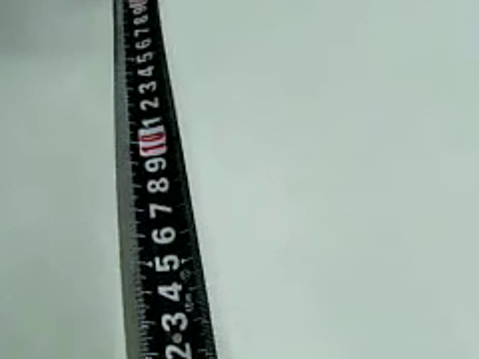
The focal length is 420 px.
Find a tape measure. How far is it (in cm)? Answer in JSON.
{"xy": [166, 294], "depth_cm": 13.1}
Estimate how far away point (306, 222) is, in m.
0.161
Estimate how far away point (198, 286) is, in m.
0.133
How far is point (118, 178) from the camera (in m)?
0.161
